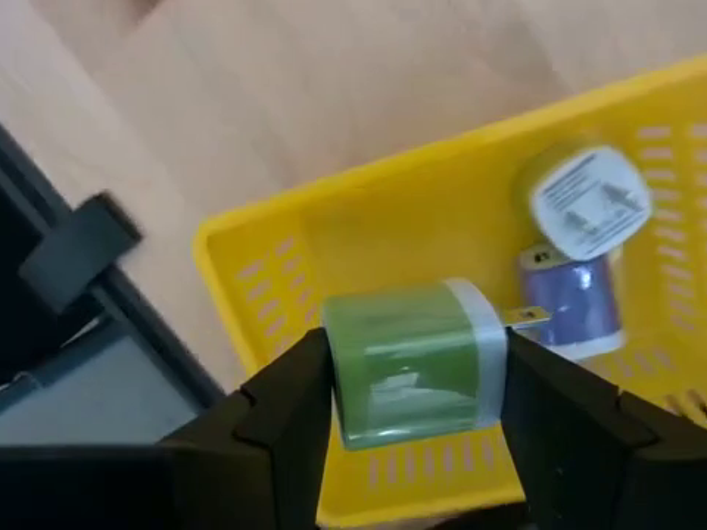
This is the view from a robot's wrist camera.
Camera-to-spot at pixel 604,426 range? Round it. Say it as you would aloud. six centimetres
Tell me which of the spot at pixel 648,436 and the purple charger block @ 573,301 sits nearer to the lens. the spot at pixel 648,436
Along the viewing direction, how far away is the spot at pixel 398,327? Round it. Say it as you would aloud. ten centimetres
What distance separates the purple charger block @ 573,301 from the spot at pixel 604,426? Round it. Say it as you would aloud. eleven centimetres
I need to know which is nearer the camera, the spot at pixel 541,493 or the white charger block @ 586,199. the spot at pixel 541,493
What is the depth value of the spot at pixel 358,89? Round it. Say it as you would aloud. eighteen centimetres
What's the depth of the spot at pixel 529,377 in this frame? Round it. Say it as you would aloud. eight centimetres
